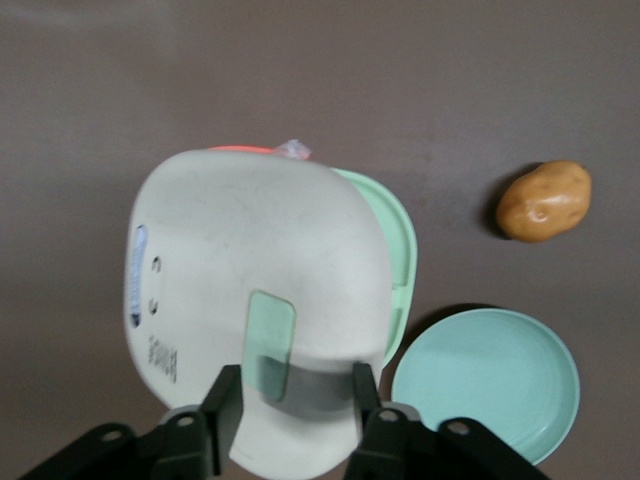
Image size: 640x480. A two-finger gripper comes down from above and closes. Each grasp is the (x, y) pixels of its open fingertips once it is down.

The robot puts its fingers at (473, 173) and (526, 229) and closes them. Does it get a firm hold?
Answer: No

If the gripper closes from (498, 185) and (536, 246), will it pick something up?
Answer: Yes

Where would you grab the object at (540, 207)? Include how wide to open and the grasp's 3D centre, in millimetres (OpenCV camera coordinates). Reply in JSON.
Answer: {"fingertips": [[517, 166], [559, 239]], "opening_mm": 86, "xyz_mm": [214, -38, 382]}

